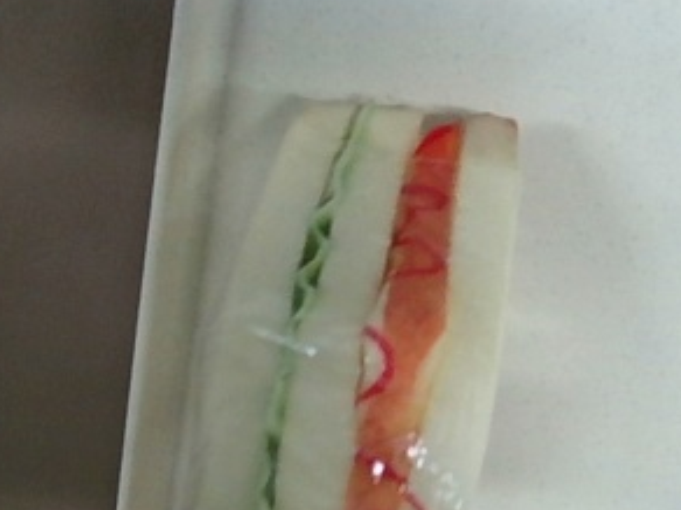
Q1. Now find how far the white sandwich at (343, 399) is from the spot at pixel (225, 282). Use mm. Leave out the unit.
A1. 87

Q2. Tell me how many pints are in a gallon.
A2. There are eight pints in a gallon.

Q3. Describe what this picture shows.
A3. A plastic-wrapped sandwich with green and orange-red fillings lies on a white surface, with a dark brownish-gray area to the left.

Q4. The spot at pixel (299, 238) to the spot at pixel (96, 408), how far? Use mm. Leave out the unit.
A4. 111

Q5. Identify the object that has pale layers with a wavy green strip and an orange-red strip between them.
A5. It looks like a sandwich in clear plastic wrap.

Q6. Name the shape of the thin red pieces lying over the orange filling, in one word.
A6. Curved

